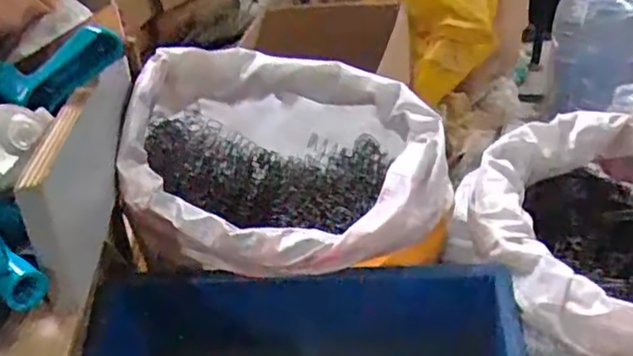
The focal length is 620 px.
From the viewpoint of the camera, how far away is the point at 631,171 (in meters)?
0.794

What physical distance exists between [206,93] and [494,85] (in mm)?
2073

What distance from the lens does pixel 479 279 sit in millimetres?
589

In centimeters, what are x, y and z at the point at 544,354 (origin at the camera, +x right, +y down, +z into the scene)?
(21.6, 16.7, 58.9)

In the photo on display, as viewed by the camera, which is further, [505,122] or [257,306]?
[505,122]

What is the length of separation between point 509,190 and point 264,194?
0.452m

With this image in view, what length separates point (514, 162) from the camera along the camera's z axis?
2.429 feet

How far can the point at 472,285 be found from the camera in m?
0.594

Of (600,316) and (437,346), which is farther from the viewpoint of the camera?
(437,346)

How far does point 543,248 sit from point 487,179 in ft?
0.387

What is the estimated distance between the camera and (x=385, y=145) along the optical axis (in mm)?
887

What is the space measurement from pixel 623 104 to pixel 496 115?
1.576 feet

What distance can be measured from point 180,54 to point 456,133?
145.5cm

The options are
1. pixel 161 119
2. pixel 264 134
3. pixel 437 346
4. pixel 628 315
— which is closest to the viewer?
pixel 628 315

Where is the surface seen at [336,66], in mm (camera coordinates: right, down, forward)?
(26, -142, 800)

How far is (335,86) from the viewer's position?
83.3cm

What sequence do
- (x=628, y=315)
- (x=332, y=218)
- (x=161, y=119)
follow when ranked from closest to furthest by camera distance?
(x=628, y=315) < (x=332, y=218) < (x=161, y=119)

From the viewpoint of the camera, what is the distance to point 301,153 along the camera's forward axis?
103.5 centimetres

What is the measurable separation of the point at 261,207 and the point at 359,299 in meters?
0.405

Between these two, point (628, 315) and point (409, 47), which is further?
point (409, 47)

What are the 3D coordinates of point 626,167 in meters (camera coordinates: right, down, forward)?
(0.393, -0.013, 0.796)

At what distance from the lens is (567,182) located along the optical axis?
78.1cm

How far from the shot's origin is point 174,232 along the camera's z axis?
1.998 ft
